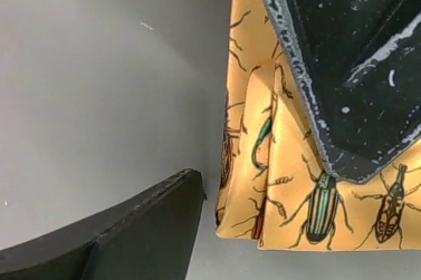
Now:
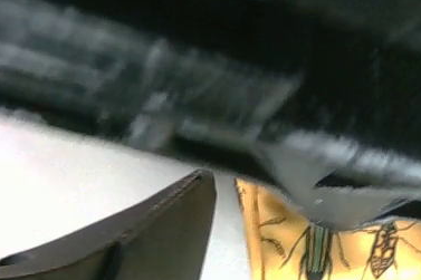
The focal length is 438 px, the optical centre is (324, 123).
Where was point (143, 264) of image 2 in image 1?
on the gripper
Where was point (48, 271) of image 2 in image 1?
on the gripper
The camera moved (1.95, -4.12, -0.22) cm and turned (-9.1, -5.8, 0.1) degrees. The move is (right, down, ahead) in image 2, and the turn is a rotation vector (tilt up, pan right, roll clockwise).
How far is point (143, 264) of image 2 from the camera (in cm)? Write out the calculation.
In image 1: it moves with the camera, so can't triangulate
Depth by eye ≈ 9.5 cm
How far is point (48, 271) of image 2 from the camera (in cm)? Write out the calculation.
In image 1: it moves with the camera, so can't triangulate
Depth by eye ≈ 6.6 cm
